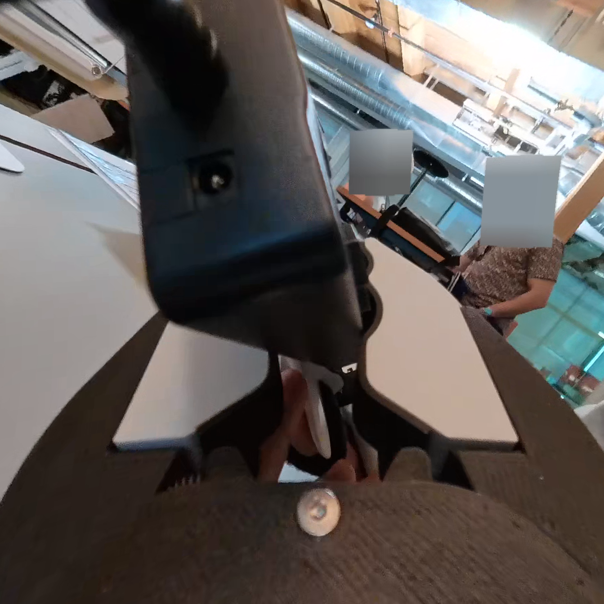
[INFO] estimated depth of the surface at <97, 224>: 42.2 centimeters
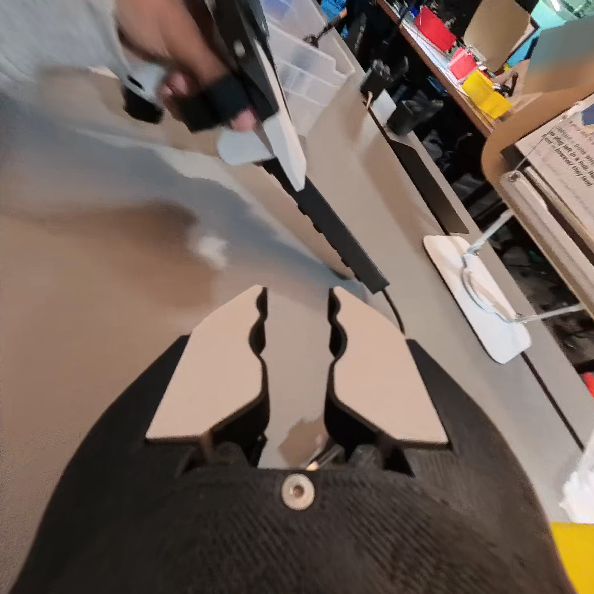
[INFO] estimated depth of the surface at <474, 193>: 185.8 centimeters
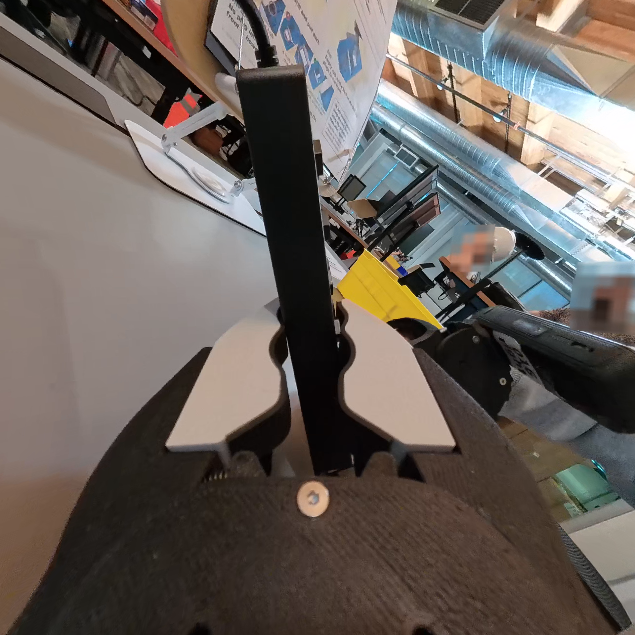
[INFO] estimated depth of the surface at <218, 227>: 36.2 centimeters
